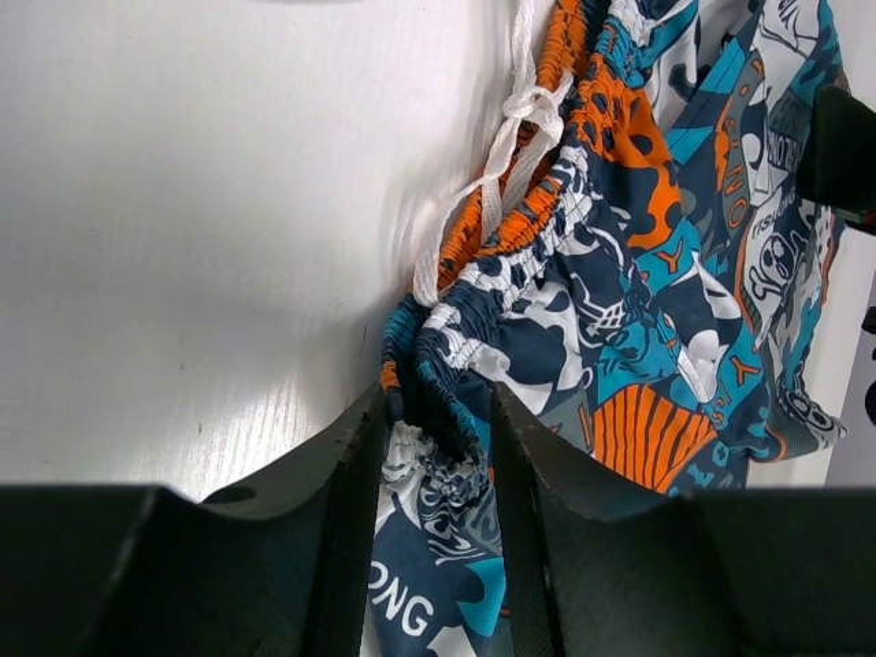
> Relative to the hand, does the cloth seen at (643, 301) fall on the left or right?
right
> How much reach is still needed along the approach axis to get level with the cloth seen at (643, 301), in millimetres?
81 millimetres
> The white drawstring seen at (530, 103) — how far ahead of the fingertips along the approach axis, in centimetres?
10.2 centimetres
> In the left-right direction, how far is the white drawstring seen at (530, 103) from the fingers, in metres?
0.033 metres right
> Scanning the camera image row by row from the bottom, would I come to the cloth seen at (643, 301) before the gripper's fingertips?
no
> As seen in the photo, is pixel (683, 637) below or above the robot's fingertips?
below
